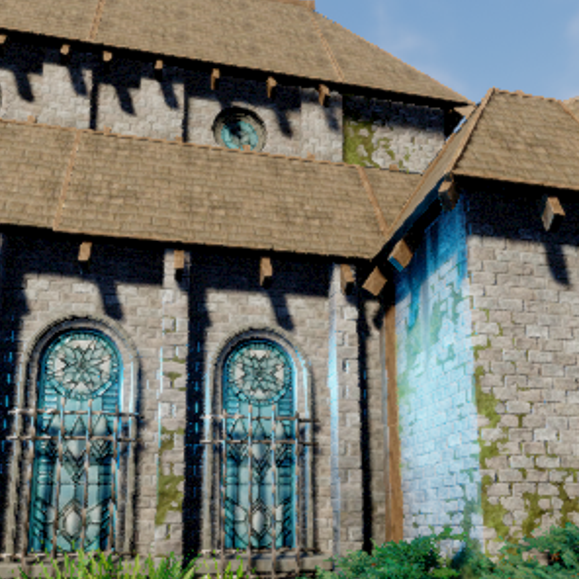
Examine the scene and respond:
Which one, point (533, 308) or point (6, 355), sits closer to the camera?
point (533, 308)

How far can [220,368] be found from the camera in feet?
35.8

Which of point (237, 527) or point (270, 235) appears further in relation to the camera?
point (270, 235)

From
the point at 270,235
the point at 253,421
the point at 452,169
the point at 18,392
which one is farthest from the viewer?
the point at 270,235

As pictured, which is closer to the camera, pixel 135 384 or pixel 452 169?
pixel 452 169

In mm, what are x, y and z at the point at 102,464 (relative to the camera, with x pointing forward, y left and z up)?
(9999, 3067, -2909)

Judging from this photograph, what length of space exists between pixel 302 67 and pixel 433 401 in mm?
10490

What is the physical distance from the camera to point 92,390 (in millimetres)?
10412

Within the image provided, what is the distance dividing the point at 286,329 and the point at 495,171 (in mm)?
4381

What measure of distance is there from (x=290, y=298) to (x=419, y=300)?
2396 mm

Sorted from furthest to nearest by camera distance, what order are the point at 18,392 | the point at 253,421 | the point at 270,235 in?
the point at 270,235
the point at 253,421
the point at 18,392

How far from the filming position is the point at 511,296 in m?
9.17

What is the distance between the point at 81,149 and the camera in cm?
1304

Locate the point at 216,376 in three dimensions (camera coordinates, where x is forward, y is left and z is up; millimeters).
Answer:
(10845, 1275, -1574)

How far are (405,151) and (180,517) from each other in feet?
37.5

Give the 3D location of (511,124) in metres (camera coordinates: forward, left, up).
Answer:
(11.10, -3.75, 2.66)

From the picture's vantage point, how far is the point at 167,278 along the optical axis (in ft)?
35.6

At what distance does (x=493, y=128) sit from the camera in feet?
35.4

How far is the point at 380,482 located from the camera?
10787 millimetres

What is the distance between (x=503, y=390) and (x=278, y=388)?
4072 mm

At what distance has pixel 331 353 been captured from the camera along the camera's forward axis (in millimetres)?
11296

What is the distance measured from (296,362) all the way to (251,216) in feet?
9.66

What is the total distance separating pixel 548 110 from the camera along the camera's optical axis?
12163 mm
